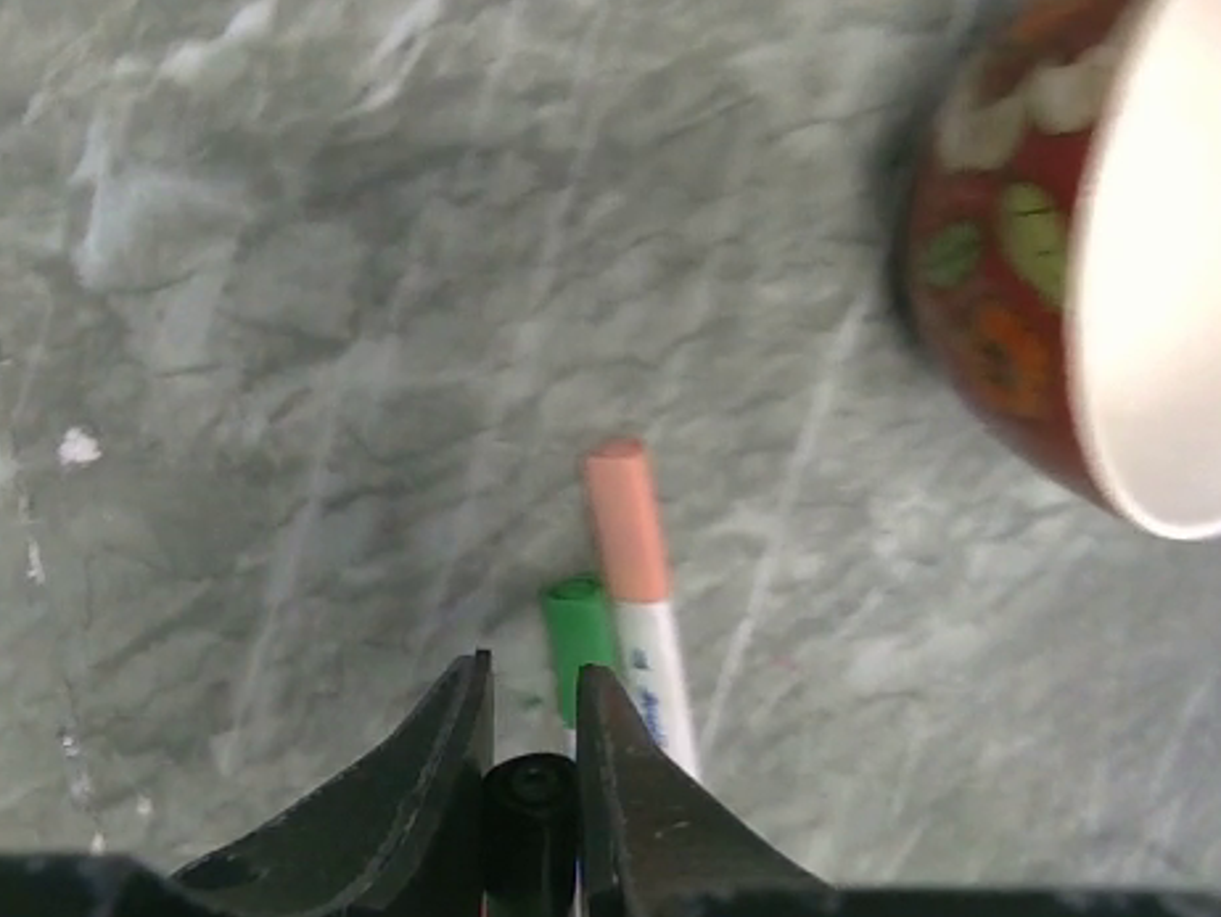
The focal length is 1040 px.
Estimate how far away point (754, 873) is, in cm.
7.7
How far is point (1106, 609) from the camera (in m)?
0.306
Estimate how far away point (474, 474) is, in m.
0.183
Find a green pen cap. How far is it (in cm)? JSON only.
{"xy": [574, 606], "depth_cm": 19.7}
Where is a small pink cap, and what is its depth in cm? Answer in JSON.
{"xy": [617, 474], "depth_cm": 19.2}
